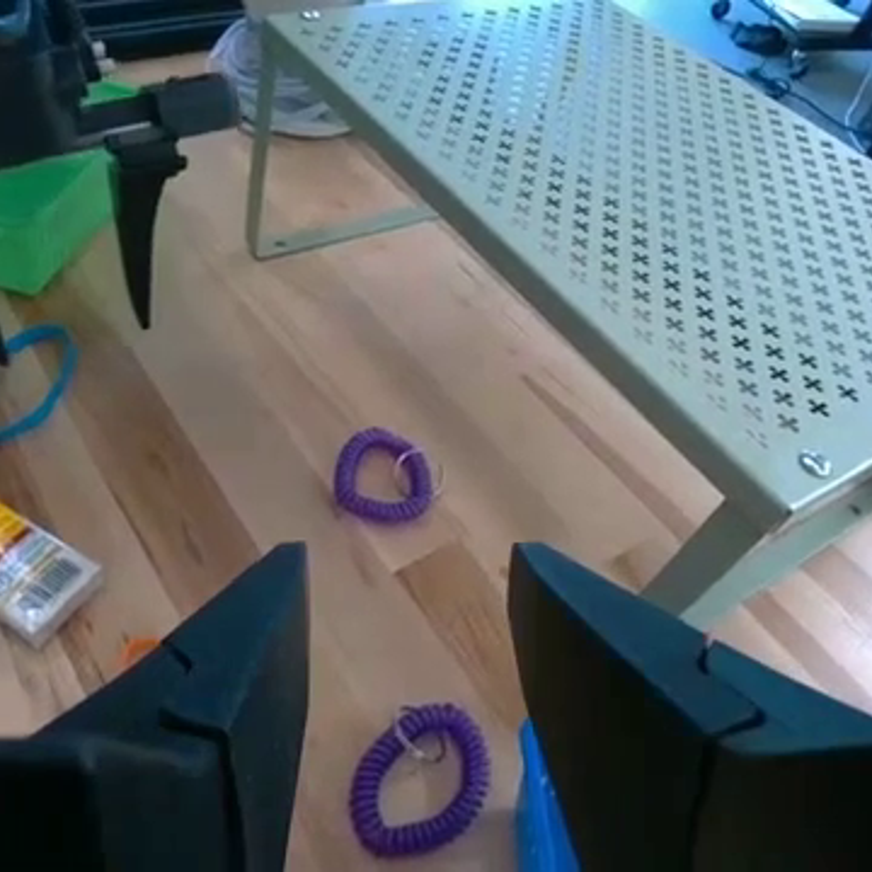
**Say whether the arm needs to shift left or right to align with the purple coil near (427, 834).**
Right

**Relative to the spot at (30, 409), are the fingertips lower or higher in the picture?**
Lower

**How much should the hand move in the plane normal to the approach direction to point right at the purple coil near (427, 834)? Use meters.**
Right 0.016 m and down 0.170 m

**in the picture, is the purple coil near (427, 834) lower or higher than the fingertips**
Lower

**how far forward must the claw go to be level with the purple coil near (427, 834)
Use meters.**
Around 0.110 m

